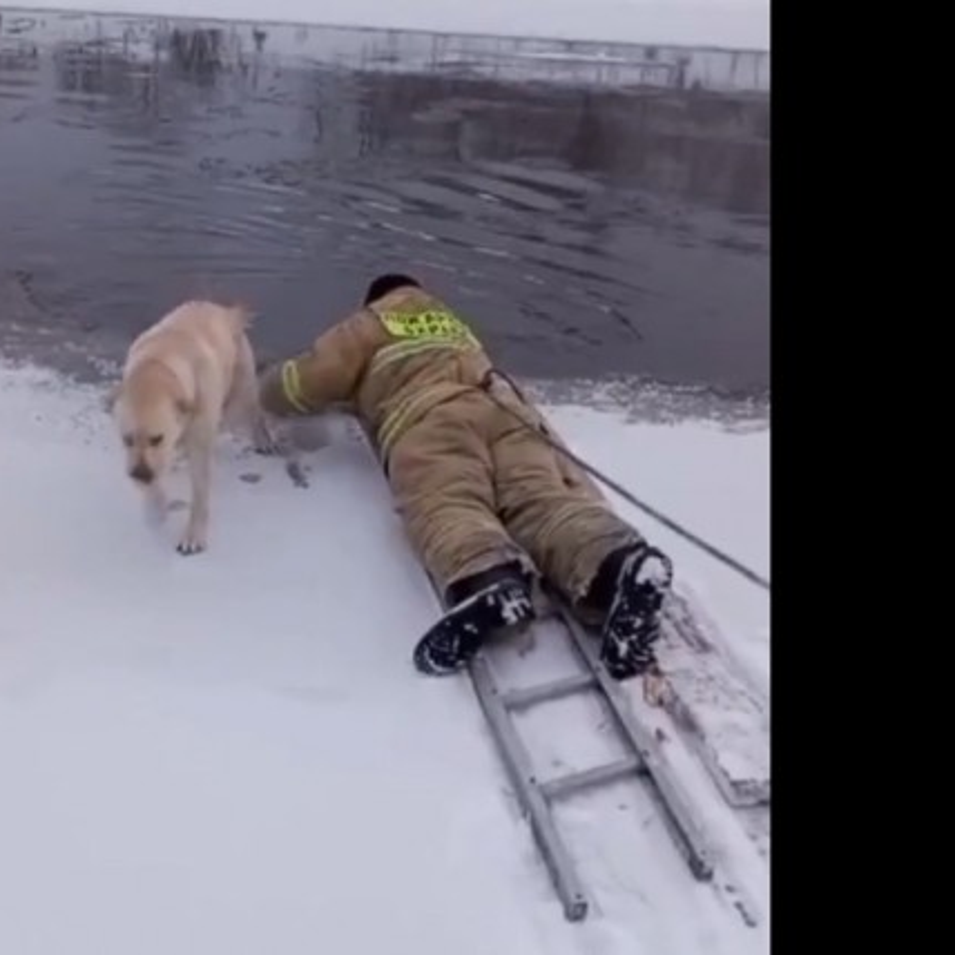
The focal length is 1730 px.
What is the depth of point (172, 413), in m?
4.289
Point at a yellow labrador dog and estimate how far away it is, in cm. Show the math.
Pixel: (188, 402)
Opposite edges: (179, 552), (206, 302)
Apparent size = sqrt((206 - 179)**2 + (552 - 302)**2) = 251 px
True size ~ 64.1 cm
Depth = focal length * true size / apparent size = 1730 * 64.1 / 251 = 441.8 cm
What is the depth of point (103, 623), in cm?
407.2
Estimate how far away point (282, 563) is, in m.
4.365
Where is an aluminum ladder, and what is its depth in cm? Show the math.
Pixel: (590, 777)
Opposite edges: (485, 650), (748, 922)
Apparent size = sqrt((748 - 485)**2 + (922 - 650)**2) = 378 px
True size ~ 79.2 cm
Depth = focal length * true size / apparent size = 1730 * 79.2 / 378 = 362.5 cm
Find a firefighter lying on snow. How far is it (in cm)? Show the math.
Pixel: (478, 480)
Opposite edges: (340, 324), (639, 672)
Apparent size = sqrt((639 - 340)**2 + (672 - 324)**2) = 459 px
True size ~ 116.6 cm
Depth = focal length * true size / apparent size = 1730 * 116.6 / 459 = 439.5 cm
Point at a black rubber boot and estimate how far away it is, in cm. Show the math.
Pixel: (630, 608)
Opposite edges: (623, 679), (639, 545)
Apparent size = sqrt((639 - 623)**2 + (679 - 545)**2) = 135 px
True size ~ 30.6 cm
Depth = focal length * true size / apparent size = 1730 * 30.6 / 135 = 392.1 cm
